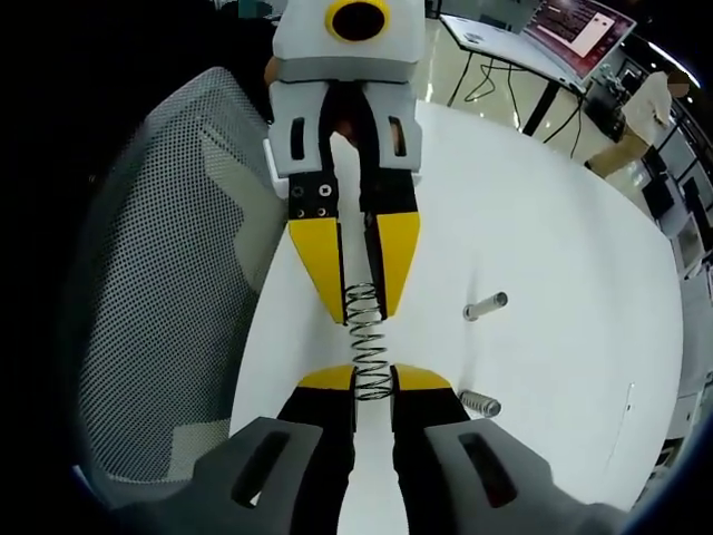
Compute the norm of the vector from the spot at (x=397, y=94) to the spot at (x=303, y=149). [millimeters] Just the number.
63
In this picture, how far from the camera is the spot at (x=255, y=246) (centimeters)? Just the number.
23.5
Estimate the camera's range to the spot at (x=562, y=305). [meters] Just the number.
0.209
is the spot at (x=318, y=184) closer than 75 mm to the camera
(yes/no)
no
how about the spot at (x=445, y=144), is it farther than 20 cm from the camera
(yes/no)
yes
